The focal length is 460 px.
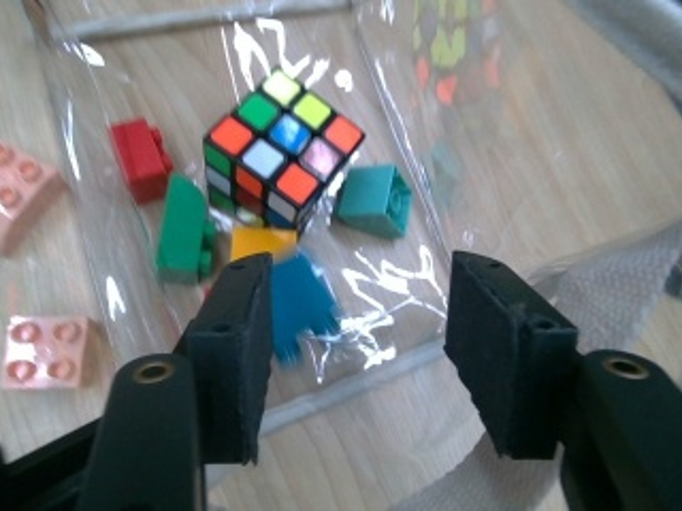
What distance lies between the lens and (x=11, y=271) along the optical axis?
220 millimetres

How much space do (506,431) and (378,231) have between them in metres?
0.197

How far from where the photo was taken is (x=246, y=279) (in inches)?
3.61

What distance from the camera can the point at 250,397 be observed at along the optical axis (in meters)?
0.076

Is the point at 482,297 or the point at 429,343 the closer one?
the point at 482,297

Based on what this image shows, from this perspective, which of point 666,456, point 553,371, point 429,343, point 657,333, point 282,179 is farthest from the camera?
point 657,333

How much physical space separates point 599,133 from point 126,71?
1.077ft

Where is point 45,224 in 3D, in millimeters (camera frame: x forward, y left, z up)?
(230, 151, 16)

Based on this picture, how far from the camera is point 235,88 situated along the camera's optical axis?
0.913 ft

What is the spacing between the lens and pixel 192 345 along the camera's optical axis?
71 millimetres

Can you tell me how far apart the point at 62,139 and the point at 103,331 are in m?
0.107

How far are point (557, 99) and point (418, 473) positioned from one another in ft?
0.917

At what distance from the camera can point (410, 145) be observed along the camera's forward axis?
0.987 feet

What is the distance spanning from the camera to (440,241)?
28.7 centimetres

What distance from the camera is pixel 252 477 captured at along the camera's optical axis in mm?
223

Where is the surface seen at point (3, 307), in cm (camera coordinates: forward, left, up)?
(21.4, 16.2, -2.5)

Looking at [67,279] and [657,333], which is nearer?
[67,279]
